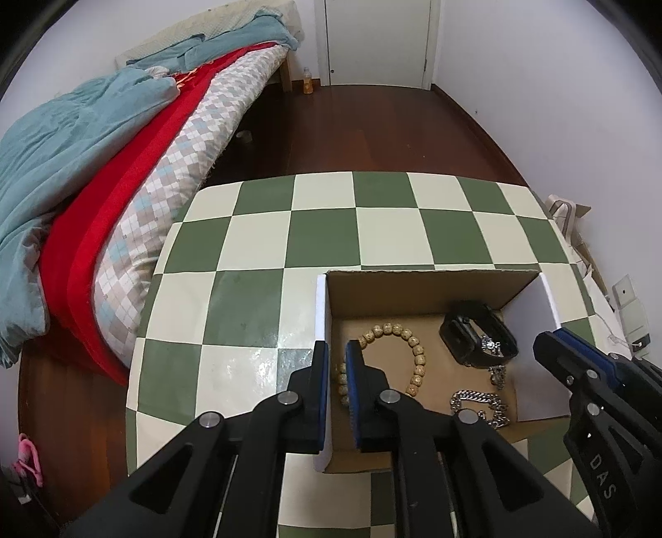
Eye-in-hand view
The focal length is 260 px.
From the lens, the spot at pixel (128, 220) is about 0.277 m away.
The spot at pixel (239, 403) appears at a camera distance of 0.187 m.
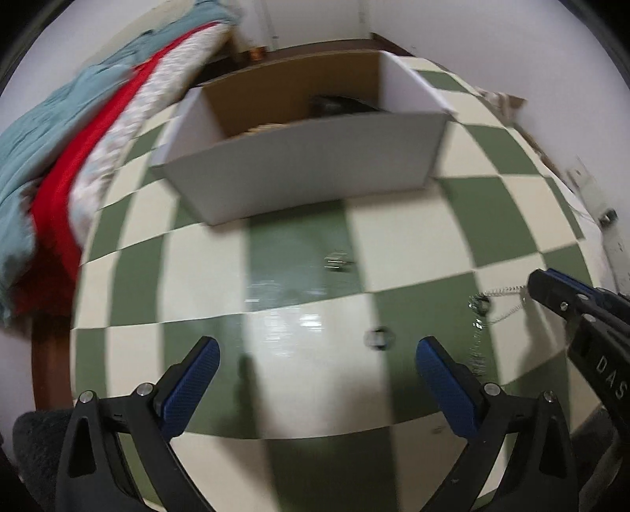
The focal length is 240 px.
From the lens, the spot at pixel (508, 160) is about 0.173 m away.
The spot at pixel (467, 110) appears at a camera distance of 0.209 m.
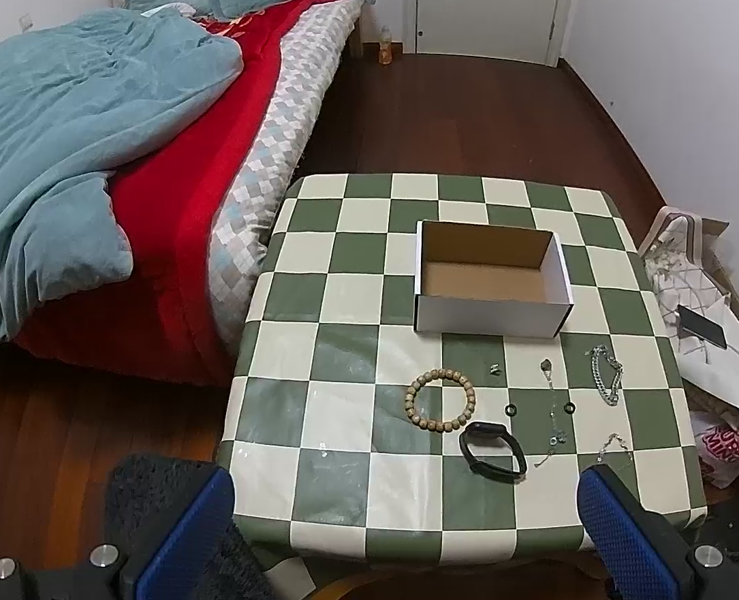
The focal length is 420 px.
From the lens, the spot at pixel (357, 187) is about 0.686 m away.
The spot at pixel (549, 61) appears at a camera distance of 2.128 m.
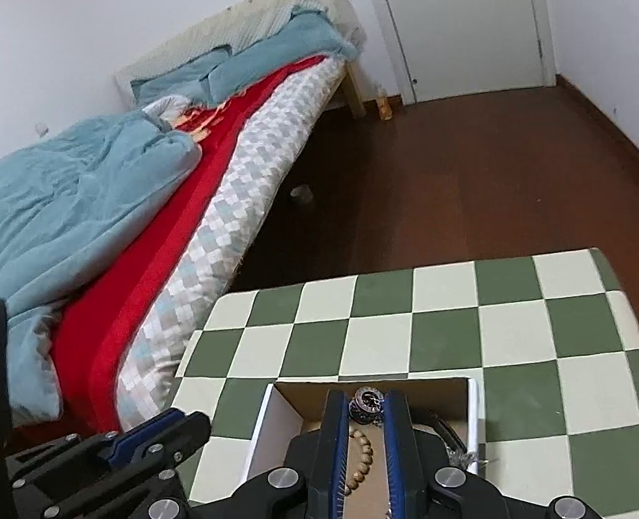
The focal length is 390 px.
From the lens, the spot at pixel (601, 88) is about 1.282 m away.
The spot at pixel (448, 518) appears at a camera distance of 0.060 m.
